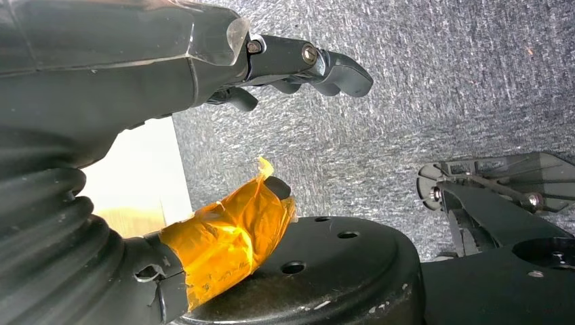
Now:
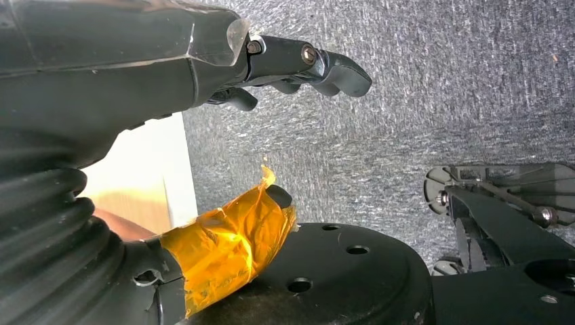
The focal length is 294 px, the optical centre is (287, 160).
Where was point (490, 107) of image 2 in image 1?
[474, 103]
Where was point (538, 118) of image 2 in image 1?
[519, 110]
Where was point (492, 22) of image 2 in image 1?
[468, 21]
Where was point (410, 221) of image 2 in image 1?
[406, 219]
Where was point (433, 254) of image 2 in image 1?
[431, 251]
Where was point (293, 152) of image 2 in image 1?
[286, 159]
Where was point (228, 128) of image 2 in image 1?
[221, 140]
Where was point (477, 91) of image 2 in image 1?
[460, 87]
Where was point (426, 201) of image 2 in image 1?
[420, 198]
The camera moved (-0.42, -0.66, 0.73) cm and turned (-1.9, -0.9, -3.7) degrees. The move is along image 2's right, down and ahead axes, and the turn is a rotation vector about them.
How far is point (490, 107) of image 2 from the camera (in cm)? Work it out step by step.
Same point in image 1: (474, 103)
Lens distortion: small
Corrected for the turn = (474, 103) rotated by (1.9, 0.9, 3.7) degrees = (485, 105)
Parallax in x = 485 - 490 = -5 px, too small to triangulate
Estimated depth ≈ 53.2 cm
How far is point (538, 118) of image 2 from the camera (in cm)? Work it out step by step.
Same point in image 1: (519, 110)
Lens distortion: small
Corrected for the turn = (519, 110) rotated by (1.9, 0.9, 3.7) degrees = (531, 115)
Parallax in x = 531 - 538 = -7 px, too small to triangulate
Estimated depth ≈ 48.3 cm
